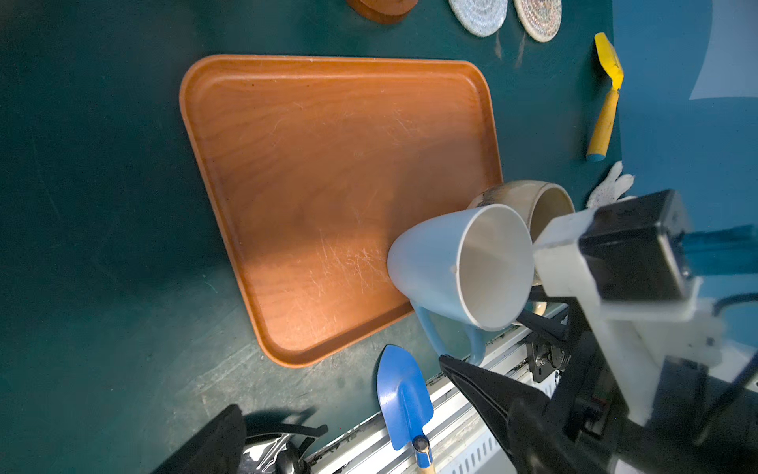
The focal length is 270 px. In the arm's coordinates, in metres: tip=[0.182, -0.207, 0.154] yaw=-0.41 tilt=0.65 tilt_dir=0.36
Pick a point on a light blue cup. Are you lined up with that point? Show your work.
Light blue cup: at (454, 275)
Where the gripper would land if lowered straight down: (288, 321)
Error right in the picture: about 0.084 m
Error up in the picture: about 0.039 m
Picture right, in the arm's axes = (cos(yaw), sin(yaw)) = (cos(-0.41), sin(-0.41)) = (0.917, -0.399)
Picture up, in the arm's axes = (-sin(yaw), cos(yaw)) = (0.399, 0.917)
Move = error right * picture right + error up * picture up = 0.084 * (0.917, -0.399) + 0.039 * (0.399, 0.917) = (0.093, 0.002) m
New position = tip + move = (0.182, -0.207) + (0.093, 0.002) = (0.275, -0.205) m
Length of the move = sqrt(0.093^2 + 0.002^2) = 0.093 m
Lined up (within 0.02 m)? 0.093 >= 0.02, so no
